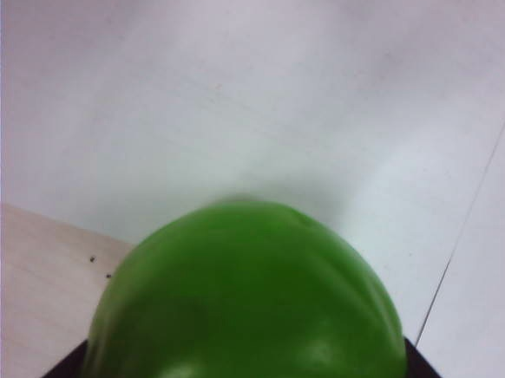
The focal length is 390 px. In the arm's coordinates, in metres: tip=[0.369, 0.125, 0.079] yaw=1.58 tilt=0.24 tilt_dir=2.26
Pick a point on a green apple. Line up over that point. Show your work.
Green apple: pixel (244, 311)
Where the gripper would land: (235, 252)
Offset right in the image ≈ -0.001 m
Offset up in the image ≈ 0.022 m (as if seen from straight overhead; perspective puts the point's pixel below the landing spot)
Image right, in the arm's axes = (cos(yaw), sin(yaw)) = (cos(1.58), sin(1.58)) = (-0.009, 1.000)
Image up, in the arm's axes = (-sin(yaw), cos(yaw)) = (-1.000, -0.009)
Move = offset right × image right + offset up × image up = -0.001 × (-0.009, 1.000) + 0.022 × (-1.000, -0.009) = (-0.022, -0.001) m
Goal = tip + move = (0.369, 0.125) + (-0.022, -0.001) = (0.347, 0.124) m
Distance to move = √((-0.022)² + (-0.001)²) = 0.022 m
Already lined up (within 0.02 m)? 0.022 ≥ 0.02, so no
